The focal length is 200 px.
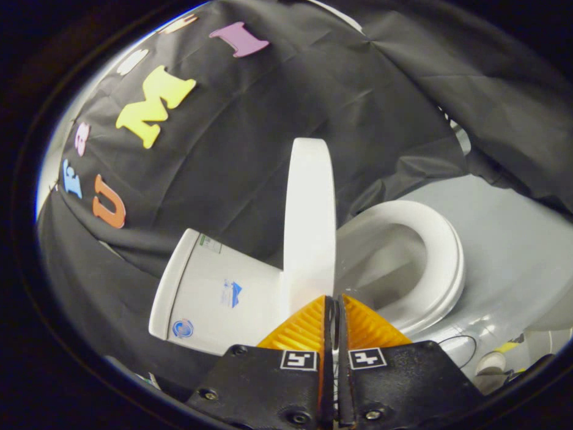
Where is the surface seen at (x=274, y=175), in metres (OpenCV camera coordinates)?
(-0.063, -0.215, 0.923)

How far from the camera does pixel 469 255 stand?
449 mm

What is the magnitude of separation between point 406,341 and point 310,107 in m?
0.91

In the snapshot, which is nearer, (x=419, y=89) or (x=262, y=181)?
(x=419, y=89)

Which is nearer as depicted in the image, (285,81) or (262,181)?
(285,81)

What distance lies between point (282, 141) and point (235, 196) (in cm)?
37.3

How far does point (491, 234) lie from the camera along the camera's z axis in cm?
40.0

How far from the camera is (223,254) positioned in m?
0.53

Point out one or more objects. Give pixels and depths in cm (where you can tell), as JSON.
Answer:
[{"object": "black cloth wall", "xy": [362, 106], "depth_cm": 69.6}, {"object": "raised lid", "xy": [309, 221]}, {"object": "bowl", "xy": [381, 264]}, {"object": "seat ring", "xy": [442, 258]}, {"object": "tank", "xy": [216, 289], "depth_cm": 43.1}]

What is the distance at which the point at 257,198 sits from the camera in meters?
0.98

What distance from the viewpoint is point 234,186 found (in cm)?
92.8

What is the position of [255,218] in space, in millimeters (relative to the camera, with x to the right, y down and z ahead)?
(-170, 18, 1056)

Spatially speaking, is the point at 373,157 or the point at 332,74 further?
the point at 373,157

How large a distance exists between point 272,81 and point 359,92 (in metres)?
0.38

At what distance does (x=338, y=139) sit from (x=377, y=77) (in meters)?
0.39

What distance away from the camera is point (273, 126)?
2.550 ft

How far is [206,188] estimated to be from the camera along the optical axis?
90.7cm

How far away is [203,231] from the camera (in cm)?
104.6
